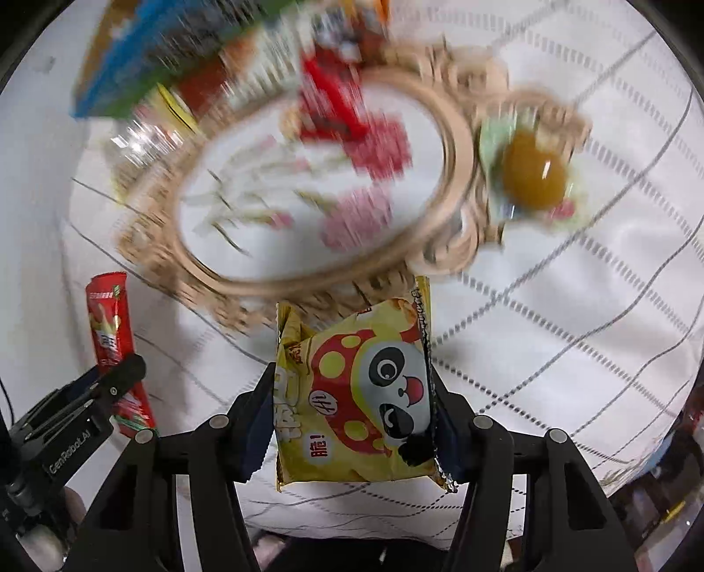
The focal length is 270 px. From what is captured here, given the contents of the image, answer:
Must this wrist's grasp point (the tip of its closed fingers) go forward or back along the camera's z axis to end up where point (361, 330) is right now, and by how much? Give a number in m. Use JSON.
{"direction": "back", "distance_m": 0.036}

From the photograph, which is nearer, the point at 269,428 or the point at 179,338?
the point at 269,428

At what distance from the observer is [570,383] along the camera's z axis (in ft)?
0.424

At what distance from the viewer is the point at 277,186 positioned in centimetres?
17.2

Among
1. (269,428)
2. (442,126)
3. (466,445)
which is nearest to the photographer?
(466,445)

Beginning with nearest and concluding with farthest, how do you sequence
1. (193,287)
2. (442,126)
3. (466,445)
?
(466,445)
(442,126)
(193,287)

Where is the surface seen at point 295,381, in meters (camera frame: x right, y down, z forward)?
(-0.022, 0.030, 0.094)

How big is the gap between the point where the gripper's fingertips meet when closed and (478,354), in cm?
7.1

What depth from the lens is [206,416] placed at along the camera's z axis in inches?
7.18

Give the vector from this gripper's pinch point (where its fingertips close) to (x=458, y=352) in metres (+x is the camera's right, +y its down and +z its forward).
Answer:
(0.058, -0.006, 0.015)

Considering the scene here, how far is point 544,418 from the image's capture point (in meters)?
0.137

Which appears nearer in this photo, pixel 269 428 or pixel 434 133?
pixel 269 428

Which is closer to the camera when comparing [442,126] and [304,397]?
[304,397]

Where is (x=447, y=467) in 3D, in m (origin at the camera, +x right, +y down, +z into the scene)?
(0.028, 0.051, 0.067)

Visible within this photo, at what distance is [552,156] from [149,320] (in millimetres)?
316

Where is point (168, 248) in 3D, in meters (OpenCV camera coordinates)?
(-0.154, -0.041, 0.184)

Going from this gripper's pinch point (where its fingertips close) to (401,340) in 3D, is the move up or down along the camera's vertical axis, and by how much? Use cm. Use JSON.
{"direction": "up", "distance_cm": 2.2}

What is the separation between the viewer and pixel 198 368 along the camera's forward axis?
0.179 m

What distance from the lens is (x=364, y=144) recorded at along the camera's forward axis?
0.499ft

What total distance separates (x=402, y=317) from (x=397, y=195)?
92 mm

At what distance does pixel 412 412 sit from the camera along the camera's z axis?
82mm

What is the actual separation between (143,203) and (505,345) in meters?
0.311

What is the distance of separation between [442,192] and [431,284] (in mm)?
55

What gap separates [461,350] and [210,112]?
0.900 feet

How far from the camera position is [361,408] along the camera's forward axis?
86mm

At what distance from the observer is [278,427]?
0.090 metres

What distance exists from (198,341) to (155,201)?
0.447ft
